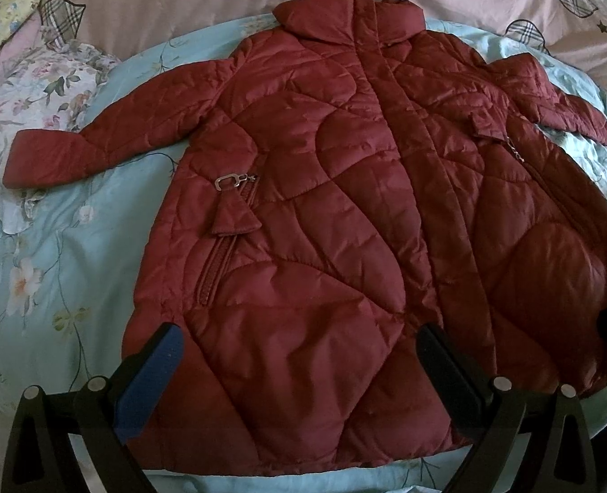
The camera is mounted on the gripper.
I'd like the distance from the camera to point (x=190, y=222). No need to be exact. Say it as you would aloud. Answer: two hundred seven millimetres
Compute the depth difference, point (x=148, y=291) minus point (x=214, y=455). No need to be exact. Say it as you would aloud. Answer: fifty-one millimetres
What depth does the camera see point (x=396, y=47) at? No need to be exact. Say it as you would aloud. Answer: three hundred forty-seven millimetres
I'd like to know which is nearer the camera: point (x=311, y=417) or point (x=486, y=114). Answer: point (x=311, y=417)
